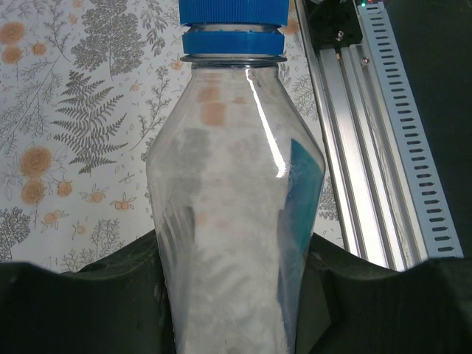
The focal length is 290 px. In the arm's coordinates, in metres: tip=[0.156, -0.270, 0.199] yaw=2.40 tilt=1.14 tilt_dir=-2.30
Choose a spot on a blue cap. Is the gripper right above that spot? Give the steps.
Blue cap: at (231, 14)
Where the gripper would land: (235, 214)
Offset right in the image: about 0.004 m
Offset up in the image: about 0.035 m
Image right, in the arm's axes = (cos(yaw), sin(yaw)) = (cos(2.40), sin(2.40)) = (-0.737, 0.675)
Image up, in the arm's axes = (-sin(yaw), cos(yaw)) = (-0.675, -0.737)
Move = offset right * image right + offset up * image up = 0.004 * (-0.737, 0.675) + 0.035 * (-0.675, -0.737) = (-0.027, -0.023) m
Target = tip + move = (0.156, -0.270) + (-0.027, -0.023) = (0.129, -0.293) m
Length of the move = sqrt((-0.027)^2 + (-0.023)^2) = 0.035 m
Lined up (within 0.02 m)? 0.035 >= 0.02, so no
